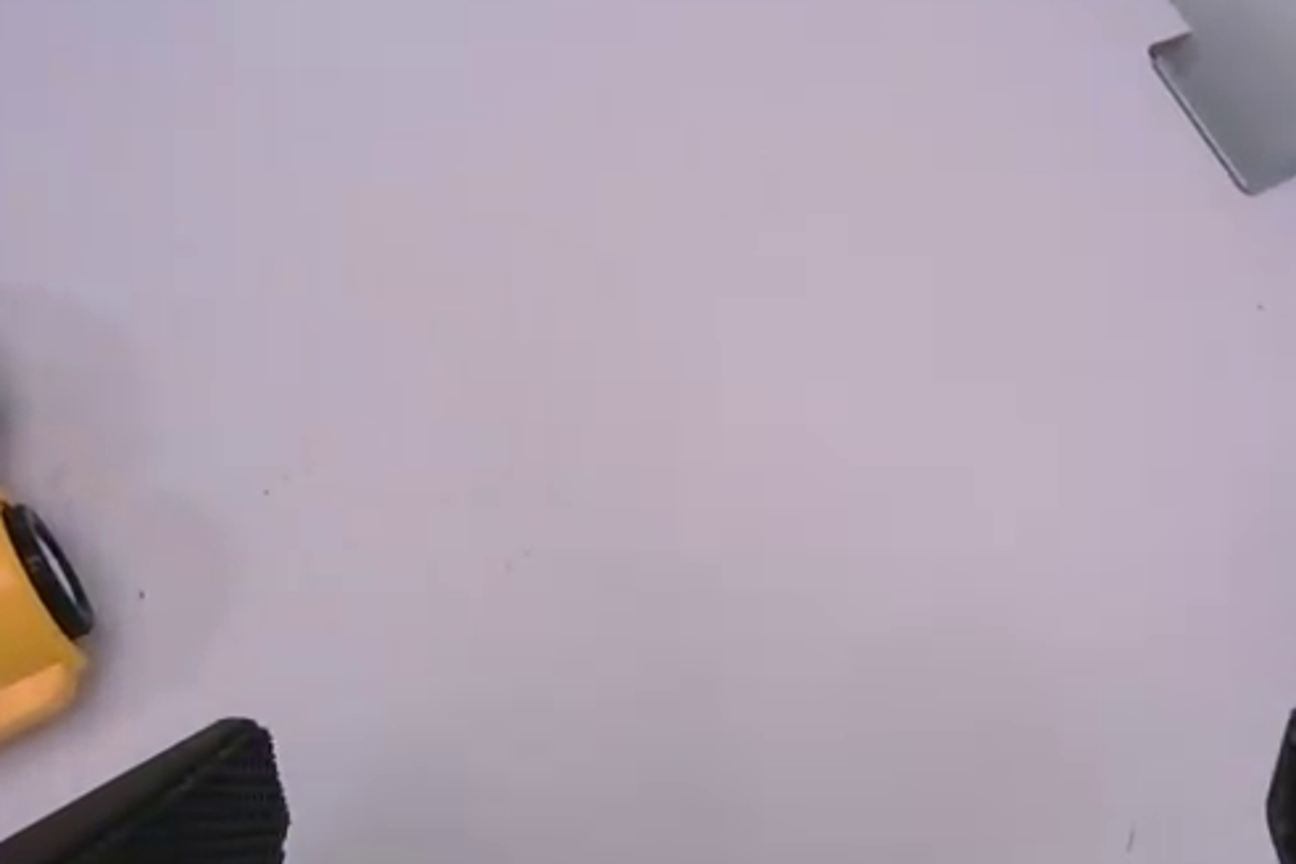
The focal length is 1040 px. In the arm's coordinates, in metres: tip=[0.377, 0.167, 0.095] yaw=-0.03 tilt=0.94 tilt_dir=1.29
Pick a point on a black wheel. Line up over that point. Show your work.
Black wheel: at (59, 586)
Going straight down, the gripper lands at: (560, 835)
Gap right in the image: about -0.095 m
Gap up in the image: about 0.039 m
Image right, in the arm's axes = (cos(yaw), sin(yaw)) = (cos(-0.03), sin(-0.03)) = (1.000, -0.030)
Image up, in the arm's axes = (-sin(yaw), cos(yaw)) = (0.030, 1.000)
Move = gap right * image right + gap up * image up = -0.095 * (1.000, -0.030) + 0.039 * (0.030, 1.000) = (-0.094, 0.042) m
Target = tip + move = (0.377, 0.167) + (-0.094, 0.042) = (0.283, 0.209) m
Distance to move = sqrt((-0.094)^2 + 0.042^2) = 0.103 m
Lined up already (within 0.02 m)? 0.103 >= 0.02, so no
